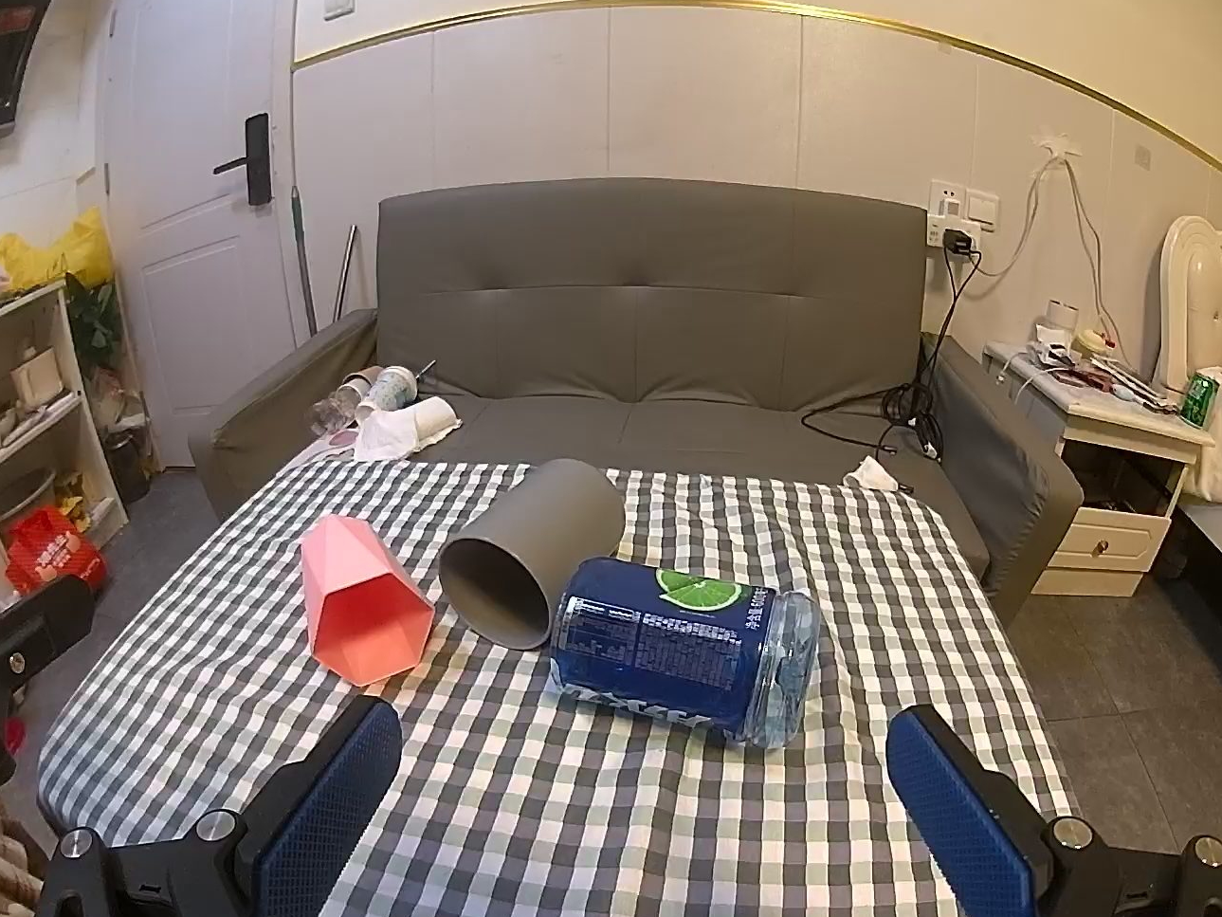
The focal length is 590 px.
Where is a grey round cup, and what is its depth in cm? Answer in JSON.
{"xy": [533, 553], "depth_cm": 27.8}
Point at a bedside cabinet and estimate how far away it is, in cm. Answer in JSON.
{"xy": [1121, 486], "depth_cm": 106.5}
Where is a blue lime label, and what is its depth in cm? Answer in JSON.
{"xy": [689, 652], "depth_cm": 23.2}
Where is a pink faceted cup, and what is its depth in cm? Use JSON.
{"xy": [357, 605], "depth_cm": 28.3}
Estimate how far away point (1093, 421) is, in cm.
85.4
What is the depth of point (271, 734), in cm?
24.3
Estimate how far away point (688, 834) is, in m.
0.219
